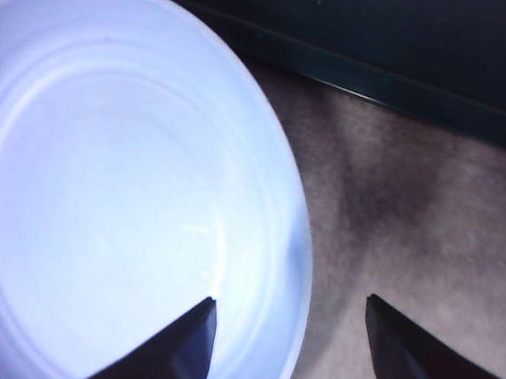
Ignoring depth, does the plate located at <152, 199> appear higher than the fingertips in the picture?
yes
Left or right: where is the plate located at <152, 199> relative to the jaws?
left
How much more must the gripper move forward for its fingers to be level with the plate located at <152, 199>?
0.058 m
